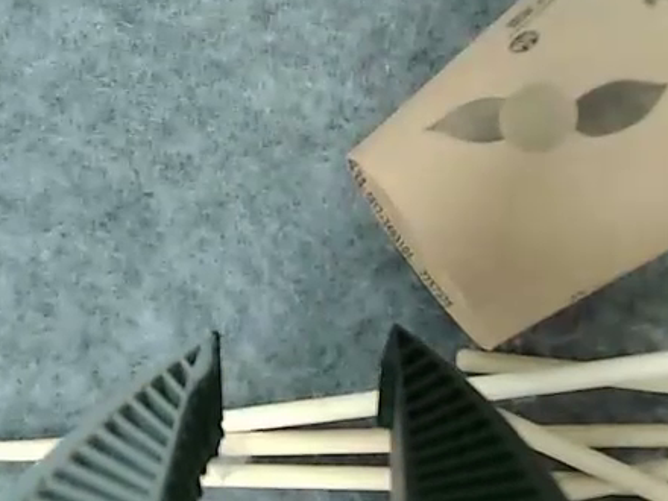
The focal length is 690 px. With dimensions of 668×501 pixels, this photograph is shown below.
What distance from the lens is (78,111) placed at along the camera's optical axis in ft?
0.50

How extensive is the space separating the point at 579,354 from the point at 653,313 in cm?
2.1

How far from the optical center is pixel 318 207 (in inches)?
6.22

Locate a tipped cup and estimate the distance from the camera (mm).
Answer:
[559, 166], 116 mm

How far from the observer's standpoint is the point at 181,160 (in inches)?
6.10

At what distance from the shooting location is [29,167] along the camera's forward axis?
151 mm

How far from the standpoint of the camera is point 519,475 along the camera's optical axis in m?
0.09

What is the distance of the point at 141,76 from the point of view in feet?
0.50

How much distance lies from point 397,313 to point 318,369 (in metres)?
0.02

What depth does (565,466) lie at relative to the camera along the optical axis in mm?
163

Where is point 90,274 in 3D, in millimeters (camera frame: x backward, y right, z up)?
(-153, -55, -5)

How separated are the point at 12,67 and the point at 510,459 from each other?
0.424 ft

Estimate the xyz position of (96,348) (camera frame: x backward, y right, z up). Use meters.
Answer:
(-0.154, -0.054, -0.022)

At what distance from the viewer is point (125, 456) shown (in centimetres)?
9.5

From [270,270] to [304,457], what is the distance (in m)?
0.04
